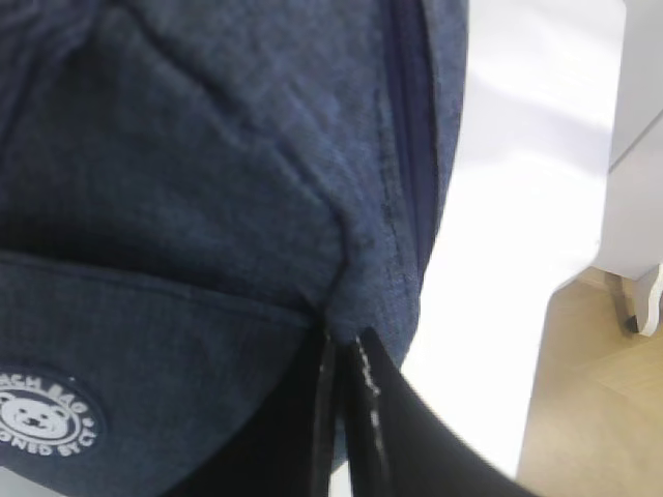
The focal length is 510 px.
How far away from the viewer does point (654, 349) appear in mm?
1244

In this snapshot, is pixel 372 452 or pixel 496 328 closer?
pixel 372 452

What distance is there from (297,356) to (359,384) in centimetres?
1.6

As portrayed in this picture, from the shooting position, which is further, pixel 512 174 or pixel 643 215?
pixel 643 215

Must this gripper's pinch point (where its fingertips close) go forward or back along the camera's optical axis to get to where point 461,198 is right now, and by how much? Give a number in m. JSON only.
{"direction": "forward", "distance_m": 0.207}

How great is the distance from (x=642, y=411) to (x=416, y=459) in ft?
4.35

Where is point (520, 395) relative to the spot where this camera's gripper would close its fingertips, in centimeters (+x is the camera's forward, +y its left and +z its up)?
(13.6, -9.2, -5.0)

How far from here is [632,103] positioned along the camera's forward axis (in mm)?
863

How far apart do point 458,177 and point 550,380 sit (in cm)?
96.5

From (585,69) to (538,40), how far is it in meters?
0.05

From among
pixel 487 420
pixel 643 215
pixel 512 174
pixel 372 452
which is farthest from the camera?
pixel 643 215

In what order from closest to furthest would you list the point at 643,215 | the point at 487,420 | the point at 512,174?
1. the point at 487,420
2. the point at 512,174
3. the point at 643,215

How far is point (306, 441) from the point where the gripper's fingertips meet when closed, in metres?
0.05

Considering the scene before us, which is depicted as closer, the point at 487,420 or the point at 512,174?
the point at 487,420

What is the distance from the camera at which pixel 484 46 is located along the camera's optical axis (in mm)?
438

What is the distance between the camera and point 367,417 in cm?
8.0

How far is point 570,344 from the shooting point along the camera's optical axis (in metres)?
1.20

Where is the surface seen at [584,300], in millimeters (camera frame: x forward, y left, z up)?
(1276, -629, -172)

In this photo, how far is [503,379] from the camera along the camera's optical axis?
259 millimetres

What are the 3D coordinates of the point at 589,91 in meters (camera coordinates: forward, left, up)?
(0.433, -0.217, 0.118)

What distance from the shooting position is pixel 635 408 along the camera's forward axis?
114.7cm

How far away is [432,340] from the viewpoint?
0.26m

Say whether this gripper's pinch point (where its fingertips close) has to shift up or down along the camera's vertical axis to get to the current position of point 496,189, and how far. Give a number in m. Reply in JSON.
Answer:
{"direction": "up", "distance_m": 0.059}

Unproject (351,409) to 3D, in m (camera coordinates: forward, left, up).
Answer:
(0.097, -0.004, -0.034)

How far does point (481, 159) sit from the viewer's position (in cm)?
35.3

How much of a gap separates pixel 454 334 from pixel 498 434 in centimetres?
5.1
